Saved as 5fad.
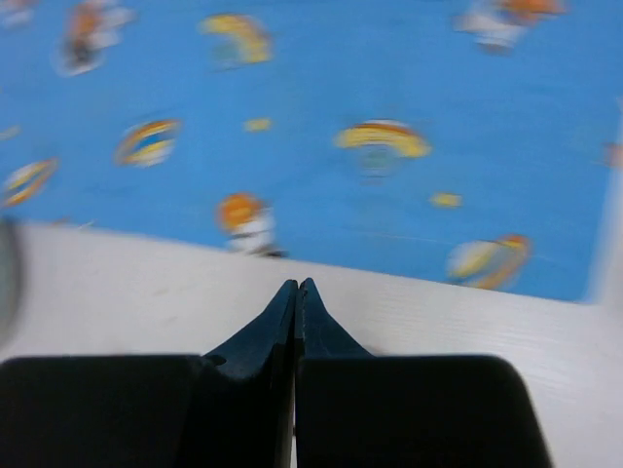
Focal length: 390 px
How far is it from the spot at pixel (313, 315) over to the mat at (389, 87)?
20.5 cm.
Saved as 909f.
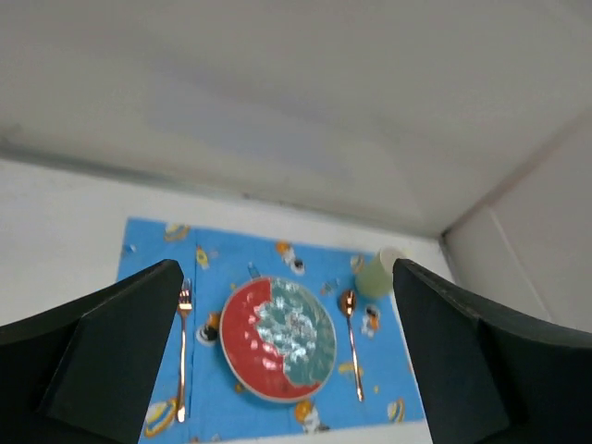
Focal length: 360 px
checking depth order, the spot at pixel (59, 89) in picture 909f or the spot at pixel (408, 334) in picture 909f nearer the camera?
The spot at pixel (408, 334) in picture 909f.
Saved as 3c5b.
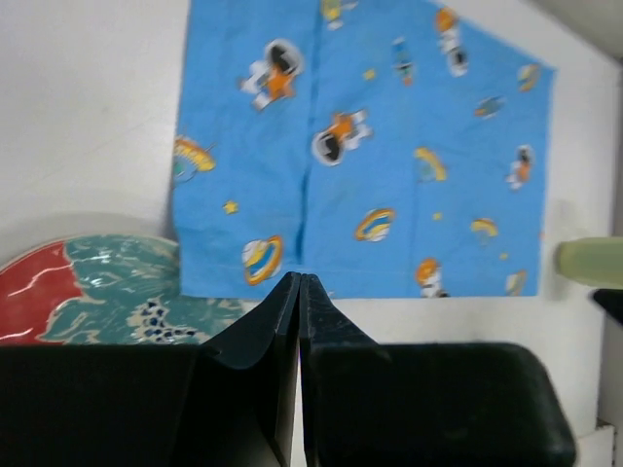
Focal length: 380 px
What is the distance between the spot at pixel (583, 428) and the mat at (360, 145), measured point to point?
69.8 cm.
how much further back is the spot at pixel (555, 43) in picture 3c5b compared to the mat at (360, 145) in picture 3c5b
19.7 cm.
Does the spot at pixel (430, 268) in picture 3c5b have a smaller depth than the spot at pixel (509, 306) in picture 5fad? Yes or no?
No.
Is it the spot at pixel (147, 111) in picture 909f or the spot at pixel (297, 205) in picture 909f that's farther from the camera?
The spot at pixel (297, 205) in picture 909f.
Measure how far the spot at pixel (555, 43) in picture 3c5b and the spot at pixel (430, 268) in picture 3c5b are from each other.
44.9 cm.
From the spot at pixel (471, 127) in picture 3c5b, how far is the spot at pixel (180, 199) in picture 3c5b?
38.8 cm.
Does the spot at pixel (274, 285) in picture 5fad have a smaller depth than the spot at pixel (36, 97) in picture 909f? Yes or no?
Yes.
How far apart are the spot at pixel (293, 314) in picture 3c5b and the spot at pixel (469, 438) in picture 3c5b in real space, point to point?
7.4 cm.
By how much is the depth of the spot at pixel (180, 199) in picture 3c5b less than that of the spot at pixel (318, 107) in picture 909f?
34.5 cm.
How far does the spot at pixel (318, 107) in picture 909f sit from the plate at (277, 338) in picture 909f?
41.9 cm.
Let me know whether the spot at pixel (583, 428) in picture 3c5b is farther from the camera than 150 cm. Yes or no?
No.
